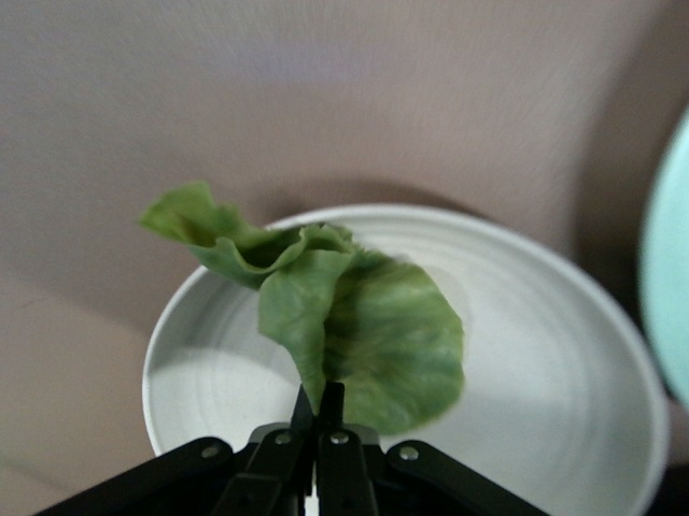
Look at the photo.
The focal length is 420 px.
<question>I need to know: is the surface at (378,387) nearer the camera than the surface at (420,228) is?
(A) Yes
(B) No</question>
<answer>B</answer>
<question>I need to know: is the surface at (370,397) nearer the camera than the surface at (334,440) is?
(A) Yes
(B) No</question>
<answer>B</answer>
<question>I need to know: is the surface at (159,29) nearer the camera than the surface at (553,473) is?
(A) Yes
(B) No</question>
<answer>A</answer>
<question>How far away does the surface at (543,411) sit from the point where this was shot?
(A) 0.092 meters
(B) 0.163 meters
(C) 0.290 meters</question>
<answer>B</answer>
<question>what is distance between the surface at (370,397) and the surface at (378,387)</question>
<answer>0.005 meters</answer>
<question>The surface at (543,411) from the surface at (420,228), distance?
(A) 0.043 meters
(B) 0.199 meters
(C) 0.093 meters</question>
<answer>C</answer>
